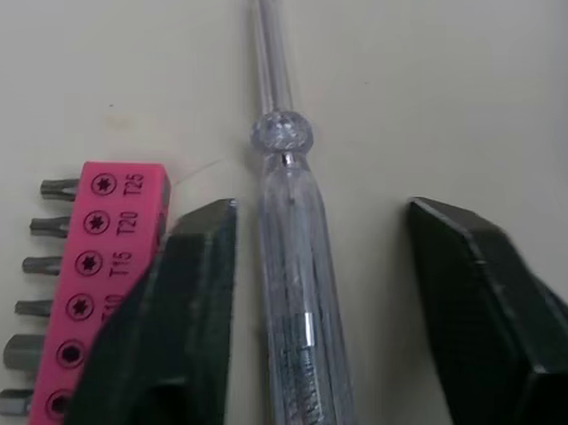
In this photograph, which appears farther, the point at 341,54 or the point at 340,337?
the point at 341,54

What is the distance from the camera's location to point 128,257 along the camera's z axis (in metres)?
0.089

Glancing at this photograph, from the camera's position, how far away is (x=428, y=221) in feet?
0.287

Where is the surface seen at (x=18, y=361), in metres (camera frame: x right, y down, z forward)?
(-0.046, 0.026, 0.088)

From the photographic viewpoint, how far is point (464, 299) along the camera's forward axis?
2.74 inches

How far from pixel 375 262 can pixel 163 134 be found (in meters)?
0.052

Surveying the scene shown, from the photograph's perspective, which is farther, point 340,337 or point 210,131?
point 210,131

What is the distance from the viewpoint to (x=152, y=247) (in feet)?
0.294

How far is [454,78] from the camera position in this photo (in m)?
0.107

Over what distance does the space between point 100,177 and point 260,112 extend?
1.41 inches

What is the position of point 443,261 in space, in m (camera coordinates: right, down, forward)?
(0.026, 0.008, 0.079)

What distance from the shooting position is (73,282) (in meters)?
0.086

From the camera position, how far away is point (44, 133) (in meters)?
0.107

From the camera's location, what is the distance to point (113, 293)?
86mm

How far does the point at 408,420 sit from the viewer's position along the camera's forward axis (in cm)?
8.7

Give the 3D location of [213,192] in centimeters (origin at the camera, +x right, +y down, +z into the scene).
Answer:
(-1.4, -0.4, 10.2)

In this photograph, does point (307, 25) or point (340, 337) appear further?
point (307, 25)

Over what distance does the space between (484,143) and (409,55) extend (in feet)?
0.086

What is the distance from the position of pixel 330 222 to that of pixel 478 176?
32 millimetres

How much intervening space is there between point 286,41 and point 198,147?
3.2 cm

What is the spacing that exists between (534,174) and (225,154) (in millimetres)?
65
